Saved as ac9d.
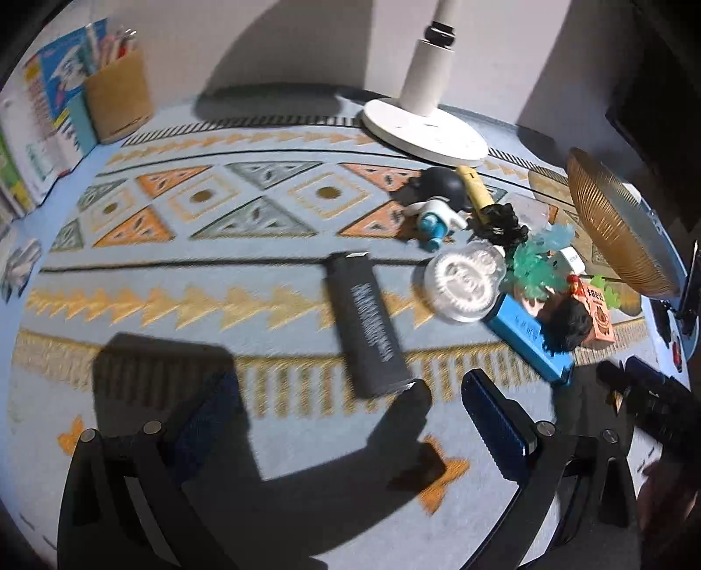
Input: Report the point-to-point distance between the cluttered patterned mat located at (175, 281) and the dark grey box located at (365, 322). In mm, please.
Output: Approx. 115 millimetres
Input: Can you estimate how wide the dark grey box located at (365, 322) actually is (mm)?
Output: Approx. 29 millimetres
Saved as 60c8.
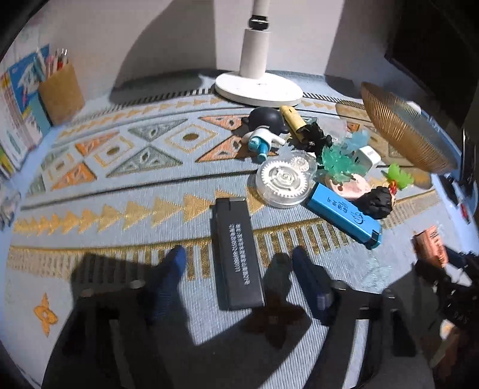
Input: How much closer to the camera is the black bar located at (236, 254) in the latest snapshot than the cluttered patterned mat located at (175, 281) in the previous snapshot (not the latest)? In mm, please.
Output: 22 millimetres
